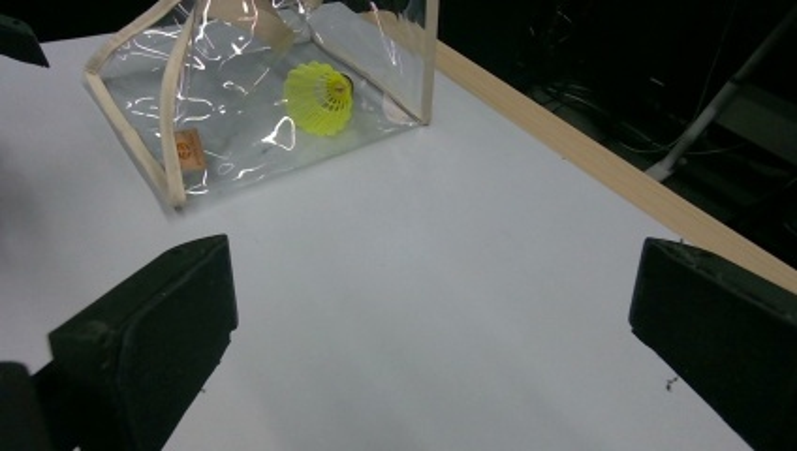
What's the yellow shuttlecock's width? (Unit: centimeters) Just the number.
=> 5.7
